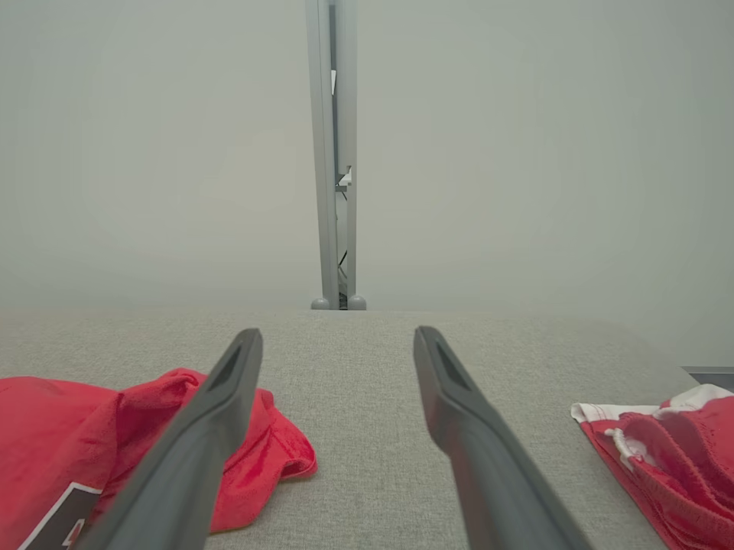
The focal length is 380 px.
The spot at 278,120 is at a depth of 656 mm.
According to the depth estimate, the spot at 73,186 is 678 mm from the camera.
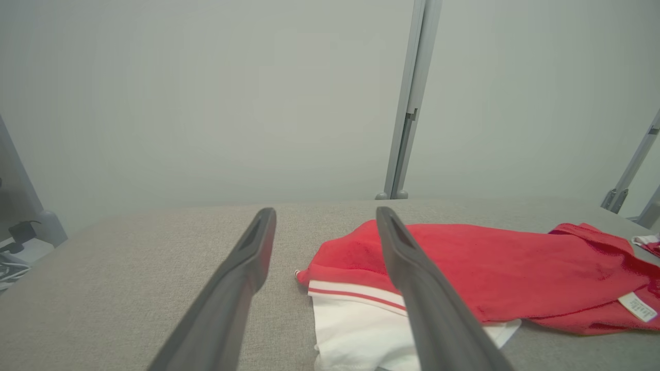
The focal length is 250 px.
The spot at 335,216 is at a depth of 438 mm.
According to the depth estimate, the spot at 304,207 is 468 mm from the camera.
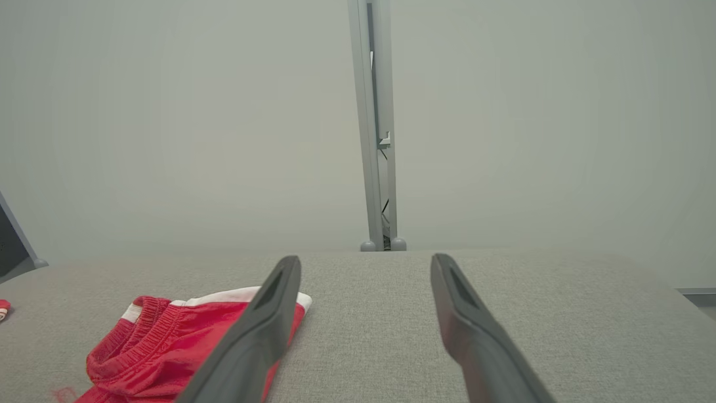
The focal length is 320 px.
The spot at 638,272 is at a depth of 413 mm.
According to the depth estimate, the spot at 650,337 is 293 mm from the camera.
